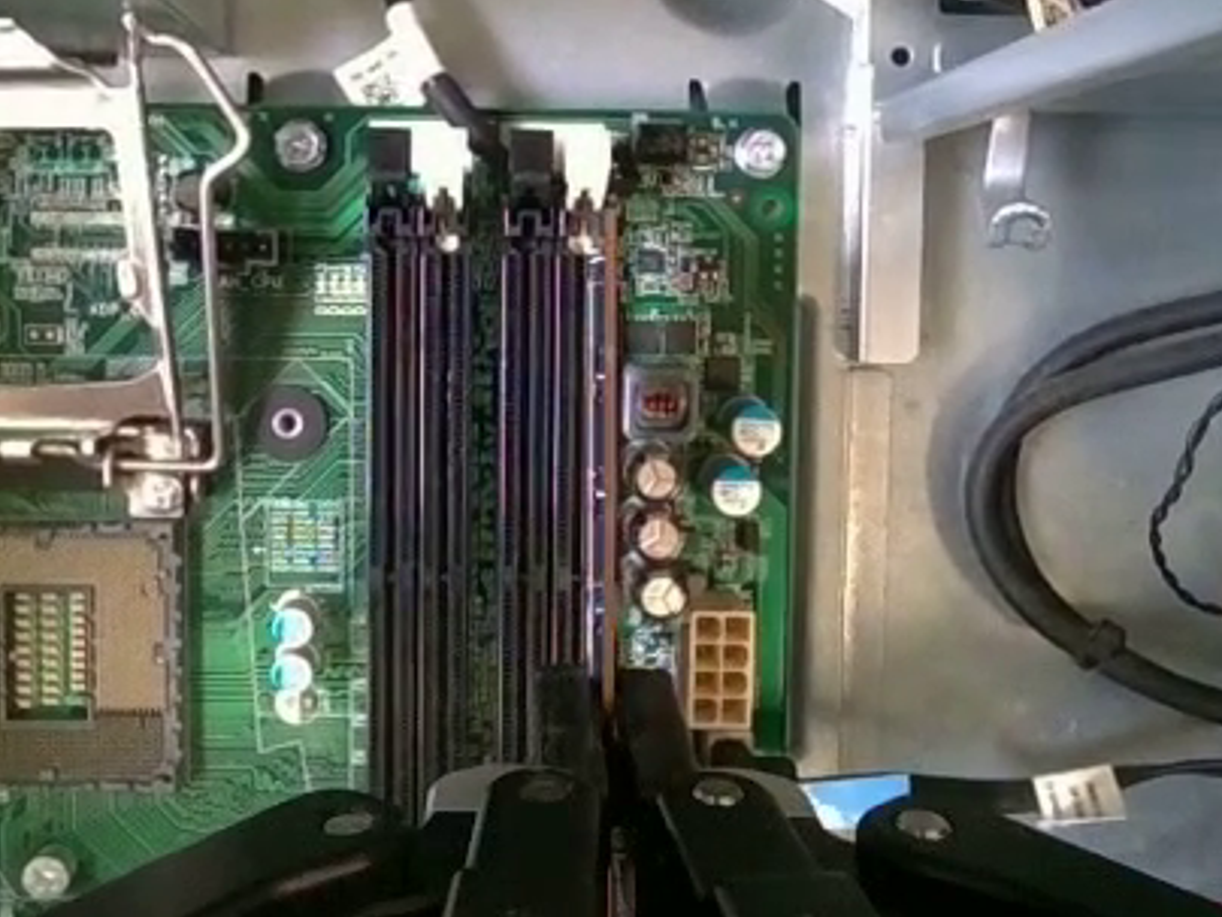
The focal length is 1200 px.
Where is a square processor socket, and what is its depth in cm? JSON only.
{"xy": [46, 624], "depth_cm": 18.7}
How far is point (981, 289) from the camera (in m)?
0.20
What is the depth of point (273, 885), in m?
0.09
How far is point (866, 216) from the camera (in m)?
0.19
